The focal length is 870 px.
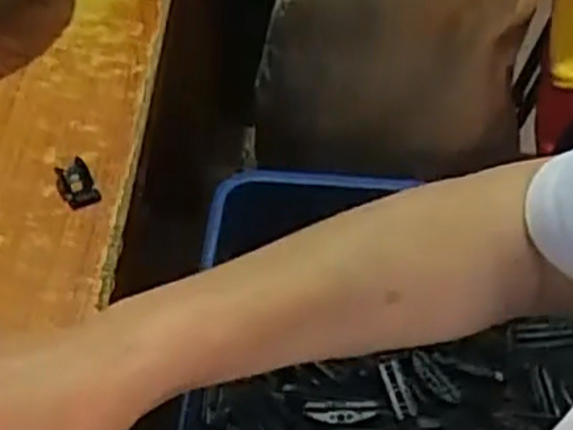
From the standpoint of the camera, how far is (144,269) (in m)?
0.98

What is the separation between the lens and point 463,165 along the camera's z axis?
127.9cm

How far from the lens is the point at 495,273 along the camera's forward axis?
40.9cm

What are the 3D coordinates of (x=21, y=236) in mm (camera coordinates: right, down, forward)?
(-149, 12, 477)

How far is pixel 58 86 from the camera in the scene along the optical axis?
22.52 inches

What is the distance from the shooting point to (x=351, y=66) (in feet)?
3.43

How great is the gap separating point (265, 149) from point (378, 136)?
0.539ft

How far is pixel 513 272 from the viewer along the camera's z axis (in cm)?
41.0

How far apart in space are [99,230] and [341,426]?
39.0 centimetres

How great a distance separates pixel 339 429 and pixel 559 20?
68.3 centimetres

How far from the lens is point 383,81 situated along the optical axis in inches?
42.28

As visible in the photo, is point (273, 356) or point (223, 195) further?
point (223, 195)

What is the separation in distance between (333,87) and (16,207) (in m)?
0.65

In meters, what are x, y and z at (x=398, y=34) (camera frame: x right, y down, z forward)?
(0.124, -0.201, 1.000)

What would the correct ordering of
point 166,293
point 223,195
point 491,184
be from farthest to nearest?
point 223,195 > point 491,184 > point 166,293

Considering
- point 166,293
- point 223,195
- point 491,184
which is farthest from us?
point 223,195

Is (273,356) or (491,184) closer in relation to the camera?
(273,356)

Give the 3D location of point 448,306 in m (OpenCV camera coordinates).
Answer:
(0.074, 0.043, 0.404)

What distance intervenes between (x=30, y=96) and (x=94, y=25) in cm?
8.9

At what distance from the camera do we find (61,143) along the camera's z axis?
530mm

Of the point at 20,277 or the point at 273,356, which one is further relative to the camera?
the point at 20,277

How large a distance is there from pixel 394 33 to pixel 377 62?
52 millimetres

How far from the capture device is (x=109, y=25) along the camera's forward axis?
0.62 meters
